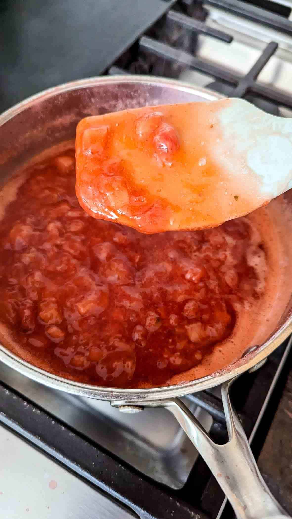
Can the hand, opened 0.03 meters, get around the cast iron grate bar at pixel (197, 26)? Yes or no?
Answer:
Yes.
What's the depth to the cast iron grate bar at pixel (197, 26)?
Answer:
0.581 meters.
